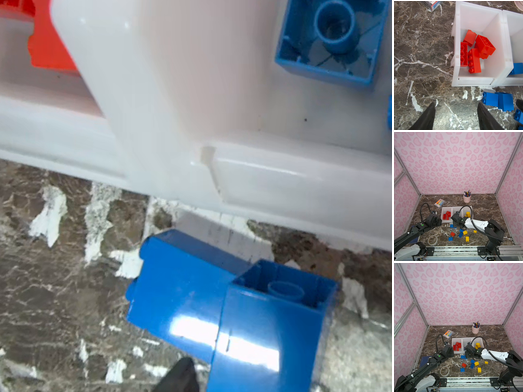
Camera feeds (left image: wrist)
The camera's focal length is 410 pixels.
(1) Estimate how far from the lens the point at (x=241, y=349) is.
Solution: roughly 13.3 centimetres
(2) Estimate the distance that separates the point at (x=342, y=215) and the point at (x=141, y=290).
Solution: roughly 8.6 centimetres
(3) distance from the point at (x=39, y=105) to the point at (x=218, y=165)?
Solution: roughly 6.2 centimetres
(4) Seen from the camera, which is farther off, the point at (x=141, y=290) or the point at (x=39, y=105)?
Solution: the point at (x=141, y=290)
